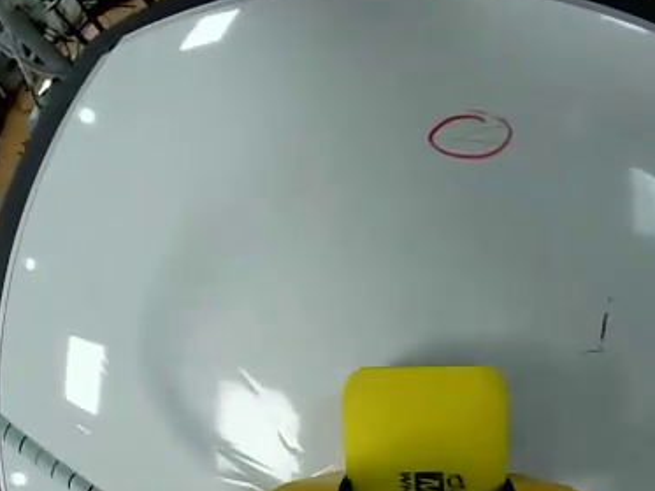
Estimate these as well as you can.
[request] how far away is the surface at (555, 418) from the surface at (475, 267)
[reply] 6.9 centimetres.
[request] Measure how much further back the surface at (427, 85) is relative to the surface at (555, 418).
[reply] 6.8 centimetres.
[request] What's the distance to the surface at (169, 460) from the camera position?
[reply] 15.0 centimetres.
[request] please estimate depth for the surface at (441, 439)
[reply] 8.4 centimetres.
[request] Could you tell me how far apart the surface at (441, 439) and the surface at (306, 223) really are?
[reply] 10.9 centimetres.
